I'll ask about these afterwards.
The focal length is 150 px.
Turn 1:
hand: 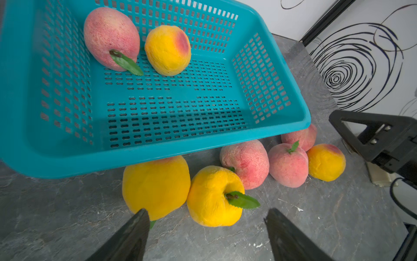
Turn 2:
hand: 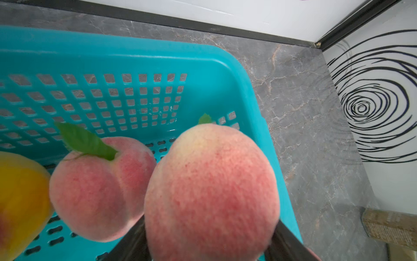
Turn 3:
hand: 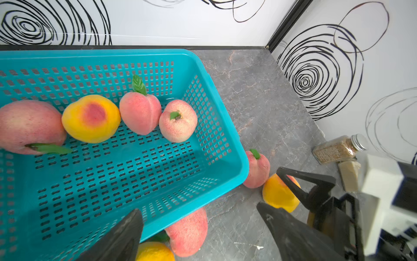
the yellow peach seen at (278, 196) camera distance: 12 inches
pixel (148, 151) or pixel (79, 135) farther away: Pixel (148, 151)
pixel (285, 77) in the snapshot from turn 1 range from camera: 11 inches
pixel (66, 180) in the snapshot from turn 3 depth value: 9 inches
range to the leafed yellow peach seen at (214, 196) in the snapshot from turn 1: 7 inches
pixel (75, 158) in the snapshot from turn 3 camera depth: 10 inches
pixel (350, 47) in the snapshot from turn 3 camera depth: 18 inches
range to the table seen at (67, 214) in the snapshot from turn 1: 7 inches
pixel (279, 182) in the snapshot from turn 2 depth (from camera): 5 inches
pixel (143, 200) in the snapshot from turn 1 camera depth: 6 inches
